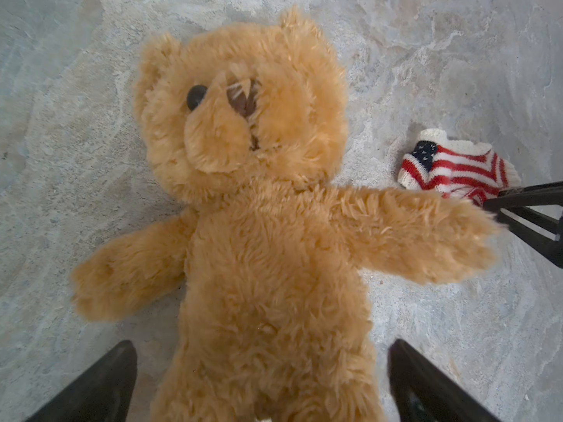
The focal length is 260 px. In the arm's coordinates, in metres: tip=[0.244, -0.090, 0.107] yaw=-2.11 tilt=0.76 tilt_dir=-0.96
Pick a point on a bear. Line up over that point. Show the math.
Bear: pixel (263, 239)
Going straight down, the gripper lands at: (246, 344)
Offset right in the picture ≈ 0.010 m
Offset up in the picture ≈ 0.041 m
Picture right, in the arm's axes = (cos(yaw), sin(yaw)) = (cos(-2.11), sin(-2.11)) = (-0.513, -0.858)
Picture up, in the arm's axes = (-sin(yaw), cos(yaw)) = (0.858, -0.513)
Move = offset right × picture right + offset up × picture up = 0.010 × (-0.513, -0.858) + 0.041 × (0.858, -0.513) = (0.030, -0.030) m
Target = tip + move = (0.244, -0.090) + (0.030, -0.030) = (0.274, -0.120) m
Distance to move = √(0.030² + (-0.030)²) = 0.042 m
Lined up already (within 0.02 m)? 0.042 ≥ 0.02, so no
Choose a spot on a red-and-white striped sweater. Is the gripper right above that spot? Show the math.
Red-and-white striped sweater: pixel (453, 170)
Going straight down, the gripper lands at: (246, 344)
Offset right in the picture ≈ 0.262 m
Offset up in the picture ≈ 0.125 m
Picture right, in the arm's axes = (cos(yaw), sin(yaw)) = (cos(-2.11), sin(-2.11)) = (-0.513, -0.858)
Picture up, in the arm's axes = (-sin(yaw), cos(yaw)) = (0.858, -0.513)
Move = offset right × picture right + offset up × picture up = 0.262 × (-0.513, -0.858) + 0.125 × (0.858, -0.513) = (-0.027, -0.289) m
Target = tip + move = (0.244, -0.090) + (-0.027, -0.289) = (0.217, -0.379) m
Distance to move = √((-0.027)² + (-0.289)²) = 0.290 m
Lined up (within 0.02 m)? 0.290 ≥ 0.02, so no
